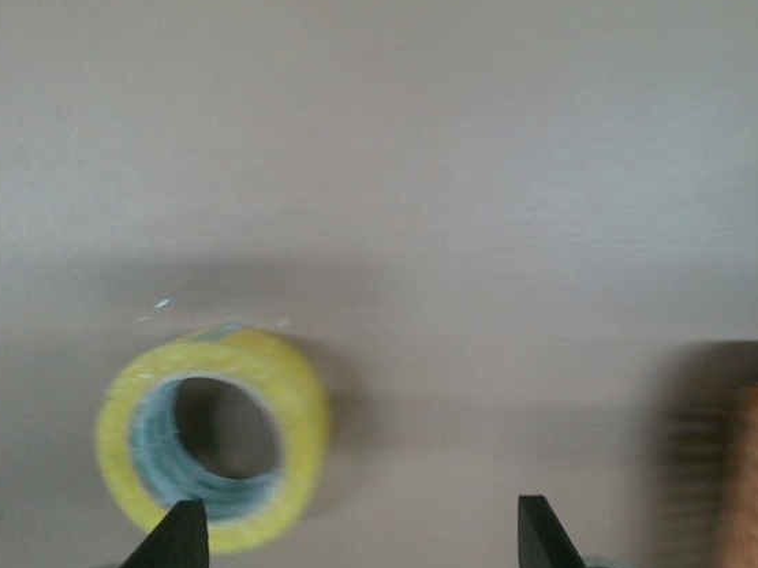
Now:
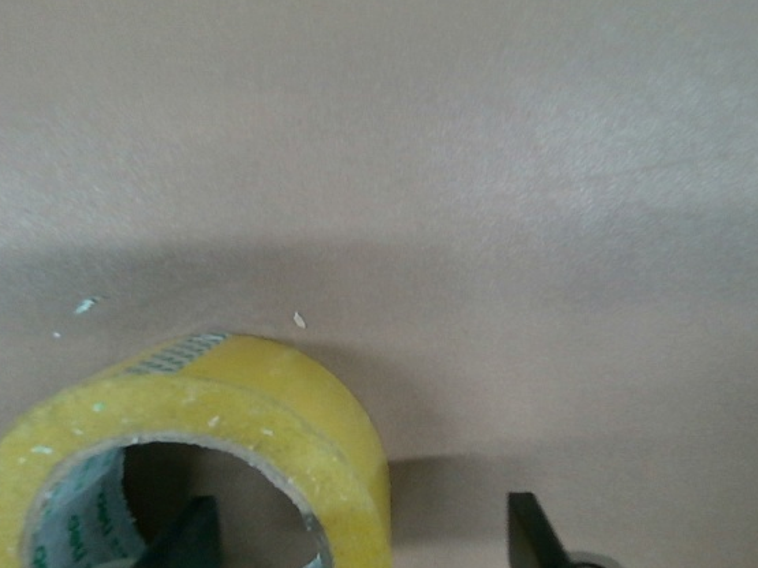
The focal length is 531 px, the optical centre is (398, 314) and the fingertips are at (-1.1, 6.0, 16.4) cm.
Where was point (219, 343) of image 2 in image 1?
[238, 330]
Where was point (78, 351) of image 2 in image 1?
[156, 328]
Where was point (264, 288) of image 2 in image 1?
[268, 300]
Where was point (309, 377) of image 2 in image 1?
[287, 352]
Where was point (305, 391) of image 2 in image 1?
[284, 358]
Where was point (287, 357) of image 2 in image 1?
[276, 341]
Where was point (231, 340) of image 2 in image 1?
[245, 329]
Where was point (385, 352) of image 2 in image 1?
[333, 344]
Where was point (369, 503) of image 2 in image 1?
[310, 419]
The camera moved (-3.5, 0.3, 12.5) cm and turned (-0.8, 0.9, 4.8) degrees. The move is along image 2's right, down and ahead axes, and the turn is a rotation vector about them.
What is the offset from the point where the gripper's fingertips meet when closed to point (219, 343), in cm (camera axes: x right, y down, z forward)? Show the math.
In image 1: (238, 330)
Lens distortion: small, but there's too little parallax to triangulate reliably
Depth ≈ 15.7 cm
Right of the camera = (x - centre x) * depth / focal length = (219 - 398) * 15.7 / 531 = -5.3 cm
Down from the camera = (y - centre y) * depth / focal length = (343 - 314) * 15.7 / 531 = 0.9 cm
From the fingertips = (right, down, depth) - fingertips = (-5.3, 0.9, 15.7) - (-1.1, 6.0, 16.4) = (-4.2, -5.1, -0.7) cm
Between the fingers? no
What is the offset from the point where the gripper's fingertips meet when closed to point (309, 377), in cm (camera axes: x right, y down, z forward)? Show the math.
In image 1: (287, 352)
Lens distortion: small, but there's too little parallax to triangulate reliably
Depth ≈ 15.6 cm
Right of the camera = (x - centre x) * depth / focal length = (309 - 398) * 15.6 / 531 = -2.6 cm
Down from the camera = (y - centre y) * depth / focal length = (377 - 314) * 15.6 / 531 = 1.9 cm
From the fingertips = (right, down, depth) - fingertips = (-2.6, 1.9, 15.6) - (-1.1, 6.0, 16.4) = (-1.5, -4.1, -0.8) cm
Between the fingers? no
